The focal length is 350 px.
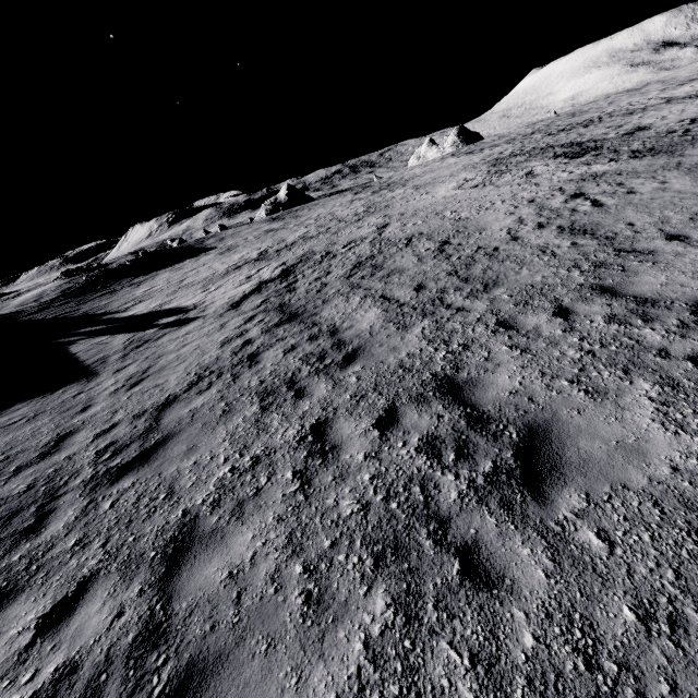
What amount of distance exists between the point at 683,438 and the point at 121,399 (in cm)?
1010

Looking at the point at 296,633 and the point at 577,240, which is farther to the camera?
the point at 577,240

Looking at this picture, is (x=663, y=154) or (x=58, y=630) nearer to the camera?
(x=58, y=630)

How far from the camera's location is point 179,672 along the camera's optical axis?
2.79 m

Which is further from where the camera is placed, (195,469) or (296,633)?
(195,469)

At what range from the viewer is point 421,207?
75.3 ft

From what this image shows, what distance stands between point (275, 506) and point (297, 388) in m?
2.75

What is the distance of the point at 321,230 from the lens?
92.9ft

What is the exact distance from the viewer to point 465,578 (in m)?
2.92

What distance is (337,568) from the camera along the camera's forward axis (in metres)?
3.25

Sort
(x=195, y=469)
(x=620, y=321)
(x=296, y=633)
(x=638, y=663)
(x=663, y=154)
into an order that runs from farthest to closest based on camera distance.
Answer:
1. (x=663, y=154)
2. (x=620, y=321)
3. (x=195, y=469)
4. (x=296, y=633)
5. (x=638, y=663)

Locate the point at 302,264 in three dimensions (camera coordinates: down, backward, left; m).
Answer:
(-4.43, -18.28, 2.43)

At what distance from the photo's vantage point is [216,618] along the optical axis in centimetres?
310

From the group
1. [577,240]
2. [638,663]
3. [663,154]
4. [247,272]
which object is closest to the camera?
[638,663]

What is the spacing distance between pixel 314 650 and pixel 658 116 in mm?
40286

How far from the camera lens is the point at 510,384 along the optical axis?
514 centimetres

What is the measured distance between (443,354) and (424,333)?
3.58ft

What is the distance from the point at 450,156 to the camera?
66500mm

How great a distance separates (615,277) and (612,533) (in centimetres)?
610

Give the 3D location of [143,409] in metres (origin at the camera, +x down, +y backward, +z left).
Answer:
(1.30, -7.52, 4.43)

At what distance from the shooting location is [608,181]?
1421 cm

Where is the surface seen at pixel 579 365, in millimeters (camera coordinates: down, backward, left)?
(246, -5074, -3354)

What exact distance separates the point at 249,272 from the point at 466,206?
42.4 feet
